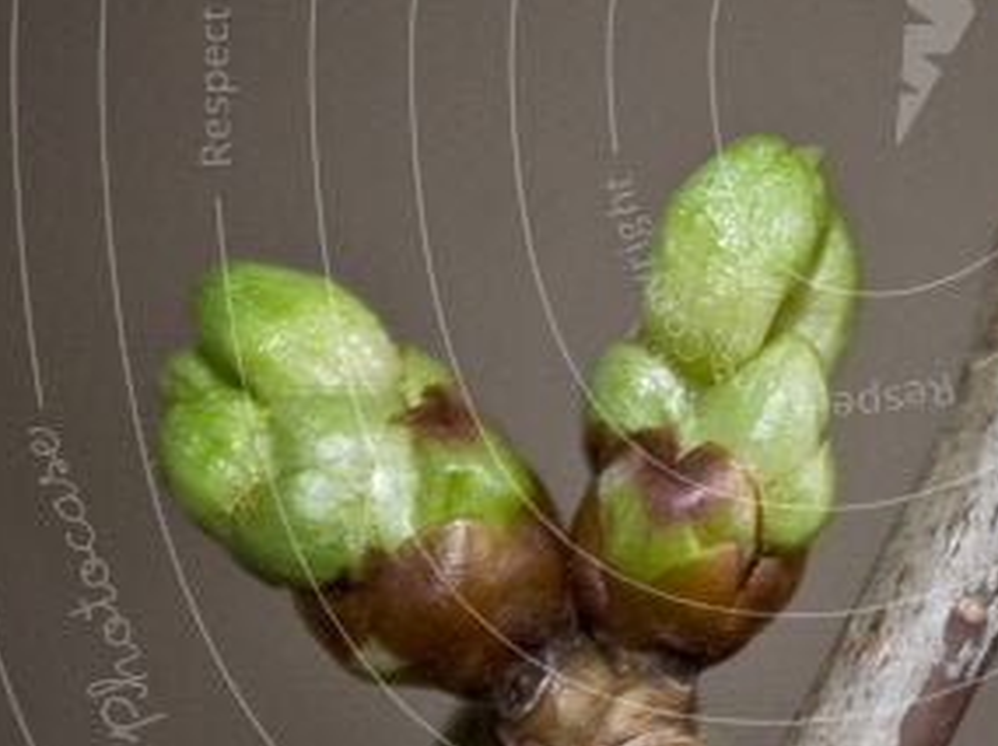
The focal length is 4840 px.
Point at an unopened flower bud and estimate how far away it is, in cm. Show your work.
Location: (719, 411)
Edges: (670, 649), (782, 145)
Size in the image = sqrt((782 - 670)^2 + (649 - 145)^2) = 516 px
Real size: about 1.2 cm
Depth = focal length * real size / size in the image = 4840 * 1.2 / 516 = 11.3 cm
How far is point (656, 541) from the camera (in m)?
0.113
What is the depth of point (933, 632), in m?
0.114
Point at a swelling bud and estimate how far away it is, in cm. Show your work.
Location: (358, 481)
Edges: (194, 292), (523, 656)
Size in the image = sqrt((523 - 194)^2 + (656 - 292)^2) = 491 px
Real size: about 1.1 cm
Depth = focal length * real size / size in the image = 4840 * 1.1 / 491 = 10.8 cm
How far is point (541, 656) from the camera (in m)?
0.115
